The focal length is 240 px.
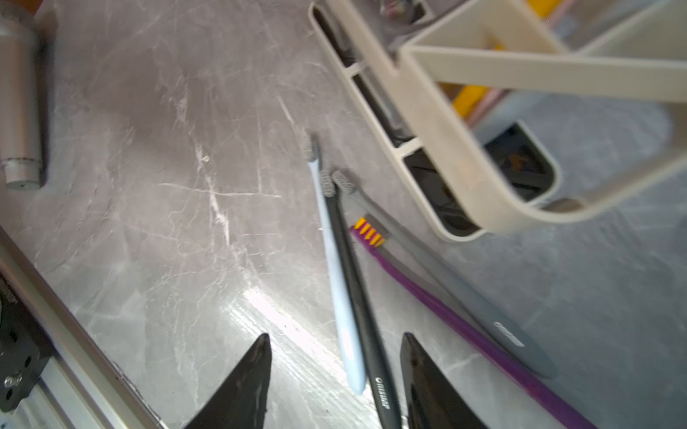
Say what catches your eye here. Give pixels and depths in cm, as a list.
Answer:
- grey marbled tabletop (148,223): 24.1 cm
- black toothbrush (357,296): 18.0 cm
- pale blue plastic toothbrush (335,267): 18.9 cm
- white slatted toothbrush holder (446,141): 8.4 cm

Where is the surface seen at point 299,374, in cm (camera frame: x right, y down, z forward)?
(-2.8, 11.8, 18.3)

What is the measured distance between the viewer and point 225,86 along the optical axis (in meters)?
0.245

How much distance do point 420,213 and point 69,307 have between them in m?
0.358

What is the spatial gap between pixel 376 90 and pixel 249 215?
0.144 m

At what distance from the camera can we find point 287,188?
0.210m

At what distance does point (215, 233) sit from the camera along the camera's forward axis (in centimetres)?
22.0

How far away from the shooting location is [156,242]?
0.235 m

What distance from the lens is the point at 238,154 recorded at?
0.228 meters

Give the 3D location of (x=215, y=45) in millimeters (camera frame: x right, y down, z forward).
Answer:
(-128, -163, 257)

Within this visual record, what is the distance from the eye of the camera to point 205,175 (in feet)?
0.765

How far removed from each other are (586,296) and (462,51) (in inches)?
6.65

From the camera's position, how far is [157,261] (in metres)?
0.231

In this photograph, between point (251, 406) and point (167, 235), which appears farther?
point (167, 235)

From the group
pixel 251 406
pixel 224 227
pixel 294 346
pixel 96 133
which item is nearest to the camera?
pixel 251 406

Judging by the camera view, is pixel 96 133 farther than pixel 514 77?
Yes

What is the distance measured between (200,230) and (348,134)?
15.9 cm

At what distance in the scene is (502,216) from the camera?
77 millimetres
